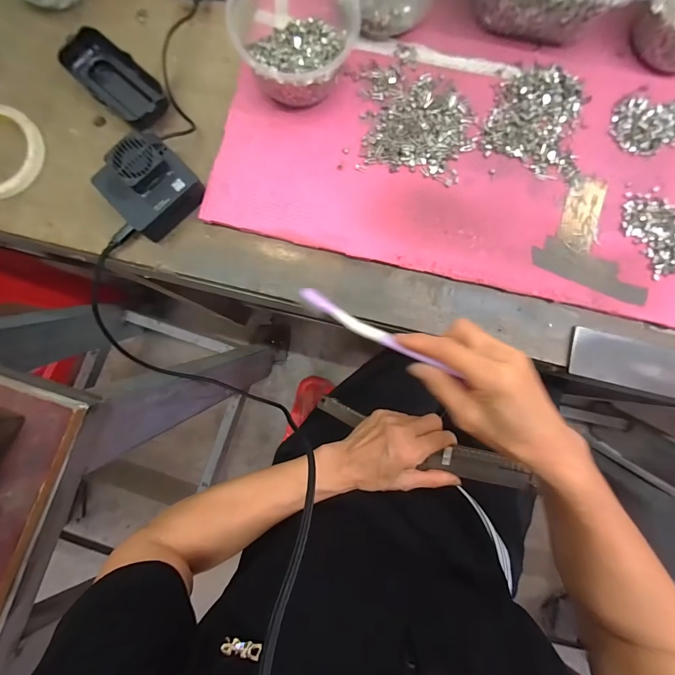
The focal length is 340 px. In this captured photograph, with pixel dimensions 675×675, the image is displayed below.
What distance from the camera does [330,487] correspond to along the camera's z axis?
34.5 cm

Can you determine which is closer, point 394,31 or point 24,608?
point 394,31

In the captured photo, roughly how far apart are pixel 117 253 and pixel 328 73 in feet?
0.889

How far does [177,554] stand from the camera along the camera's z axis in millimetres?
310

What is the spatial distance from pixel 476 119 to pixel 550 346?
0.250m

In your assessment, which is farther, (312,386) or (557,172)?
(312,386)

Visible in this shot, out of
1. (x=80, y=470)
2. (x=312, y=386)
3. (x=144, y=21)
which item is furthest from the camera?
(x=312, y=386)

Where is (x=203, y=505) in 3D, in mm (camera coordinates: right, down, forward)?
(-137, 173, 350)

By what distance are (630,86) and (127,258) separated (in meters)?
0.558

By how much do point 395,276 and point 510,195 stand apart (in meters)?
0.145

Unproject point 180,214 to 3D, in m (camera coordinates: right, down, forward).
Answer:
(-0.158, -0.124, 0.343)

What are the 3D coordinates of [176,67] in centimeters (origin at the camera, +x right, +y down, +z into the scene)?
(-16.7, -28.1, 35.3)

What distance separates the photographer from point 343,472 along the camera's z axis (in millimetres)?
350

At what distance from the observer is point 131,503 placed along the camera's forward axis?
38.60 inches

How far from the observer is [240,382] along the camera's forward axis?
2.704ft

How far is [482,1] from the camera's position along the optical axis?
338 mm

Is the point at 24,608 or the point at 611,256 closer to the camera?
the point at 611,256

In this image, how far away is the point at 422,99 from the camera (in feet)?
1.165

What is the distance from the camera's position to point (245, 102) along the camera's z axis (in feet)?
1.166

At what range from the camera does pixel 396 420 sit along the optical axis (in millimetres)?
356

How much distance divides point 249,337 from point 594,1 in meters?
0.955

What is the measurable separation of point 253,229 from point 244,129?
10.6 centimetres

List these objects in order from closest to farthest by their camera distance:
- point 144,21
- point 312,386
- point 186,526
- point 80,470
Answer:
1. point 186,526
2. point 144,21
3. point 80,470
4. point 312,386
